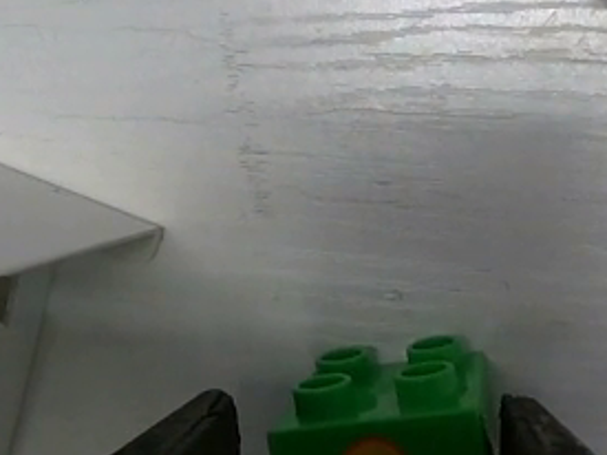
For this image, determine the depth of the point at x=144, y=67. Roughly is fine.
Approximately 6 inches.
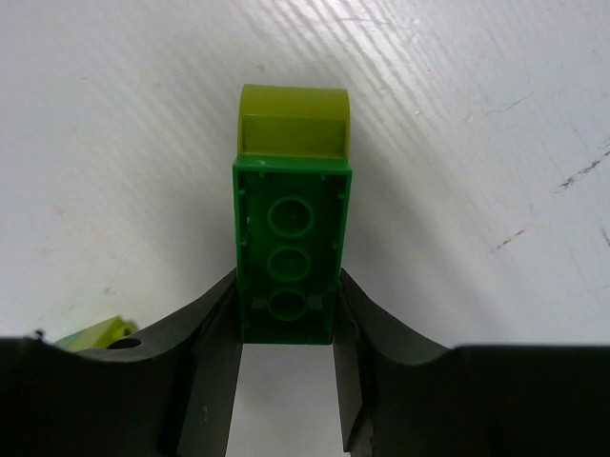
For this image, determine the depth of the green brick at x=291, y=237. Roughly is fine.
Approximately 4 inches.
